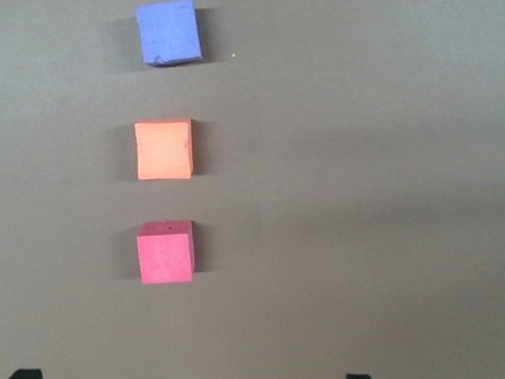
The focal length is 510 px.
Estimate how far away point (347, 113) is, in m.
0.62
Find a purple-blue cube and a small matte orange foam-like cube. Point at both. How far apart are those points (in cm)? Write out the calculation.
Purple-blue cube: pixel (167, 23), depth ≈ 53.5 cm
Small matte orange foam-like cube: pixel (165, 141), depth ≈ 56.2 cm
Difference across the image ≈ 12.1 cm
Depth difference = 56.2 - 53.5 = 2.7 cm
Straight-line distance = √(difference across the image² + depth difference²) = √(12.1² + 2.7²) = 12.4 cm
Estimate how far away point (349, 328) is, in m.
0.68
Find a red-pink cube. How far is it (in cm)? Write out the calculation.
Pixel: (165, 242)
Edges: (164, 221), (167, 281)
Apparent size = √((167 - 164)² + (281 - 221)²) = 60 px
True size ≈ 7.4 cm
Depth = focal length × true size / apparent size = 510 × 7.4 / 60 = 62.9 cm
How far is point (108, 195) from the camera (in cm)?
63.6
